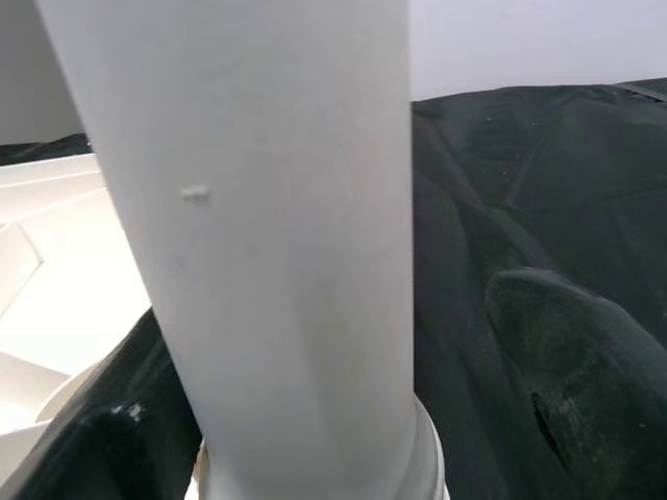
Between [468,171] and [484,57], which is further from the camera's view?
[484,57]

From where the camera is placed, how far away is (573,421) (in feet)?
0.22

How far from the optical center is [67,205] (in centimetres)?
26.6

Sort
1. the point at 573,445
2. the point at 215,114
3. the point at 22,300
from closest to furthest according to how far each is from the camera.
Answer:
the point at 215,114 → the point at 573,445 → the point at 22,300

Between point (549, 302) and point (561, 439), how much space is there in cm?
2.3

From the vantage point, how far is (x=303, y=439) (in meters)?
0.06

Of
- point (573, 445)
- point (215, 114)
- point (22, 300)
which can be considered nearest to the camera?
point (215, 114)

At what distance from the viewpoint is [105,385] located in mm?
60

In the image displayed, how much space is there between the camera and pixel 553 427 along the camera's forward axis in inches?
2.87

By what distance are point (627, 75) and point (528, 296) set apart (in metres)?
0.50

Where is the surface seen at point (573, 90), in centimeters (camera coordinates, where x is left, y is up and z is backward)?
(-25.2, 16.4, -44.0)

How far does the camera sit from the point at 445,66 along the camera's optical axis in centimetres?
45.1

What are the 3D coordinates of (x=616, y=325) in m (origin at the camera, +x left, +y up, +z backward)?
(-0.045, -0.013, -0.067)

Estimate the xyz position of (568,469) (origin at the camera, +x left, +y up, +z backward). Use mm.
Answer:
(-39, -37, -70)

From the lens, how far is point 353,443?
6.3 cm

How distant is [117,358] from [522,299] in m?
0.07

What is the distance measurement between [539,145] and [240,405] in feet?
1.06

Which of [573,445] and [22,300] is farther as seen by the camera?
[22,300]

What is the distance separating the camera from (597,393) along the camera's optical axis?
6.4 cm

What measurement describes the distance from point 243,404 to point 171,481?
0.059 ft

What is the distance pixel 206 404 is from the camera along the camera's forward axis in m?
0.06

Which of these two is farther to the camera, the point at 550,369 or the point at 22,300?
the point at 22,300

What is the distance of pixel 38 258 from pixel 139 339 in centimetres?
25.1
